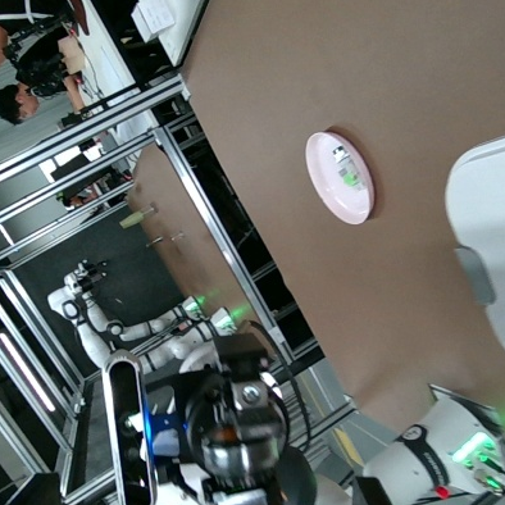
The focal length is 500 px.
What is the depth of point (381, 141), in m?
0.772
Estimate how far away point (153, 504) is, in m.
0.295
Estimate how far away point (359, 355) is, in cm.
136.8
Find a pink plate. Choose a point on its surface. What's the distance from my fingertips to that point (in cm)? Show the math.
Where the fingertips would meet: pixel (211, 487), depth: about 16.4 cm
Pink plate: pixel (339, 173), depth: about 91.5 cm
Ahead = object depth - fingertip depth = 91.5 - 16.4 = 75.1 cm
Right of the fingertips: about 18.6 cm
Down from the fingertips: about -30.6 cm
Total distance = sqrt(ahead^2 + right^2 + down^2) = sqrt(75.1^2 + 18.6^2 + (-30.6)^2) = 83.2 cm
